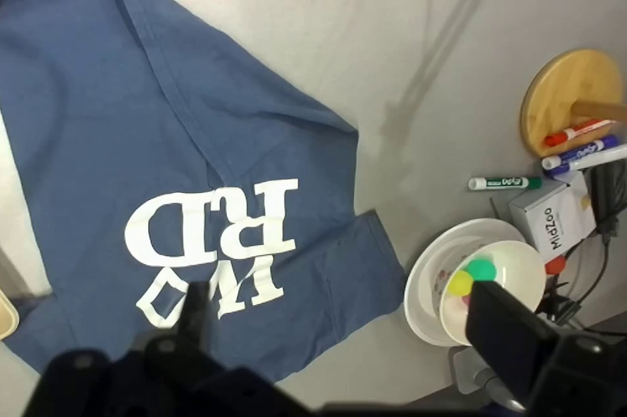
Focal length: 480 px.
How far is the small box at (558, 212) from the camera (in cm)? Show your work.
True size ~ 12.0 cm
Endpoints: (524, 235), (587, 193)
Size in pixels = sqrt((587 - 524)**2 + (235 - 193)**2) = 76 px
Distance from the camera = focal length * true size / size in pixels = 480 * 12.0 / 76 = 75.8 cm
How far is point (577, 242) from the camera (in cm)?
79.4
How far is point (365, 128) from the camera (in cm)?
65.9
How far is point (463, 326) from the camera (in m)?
0.775
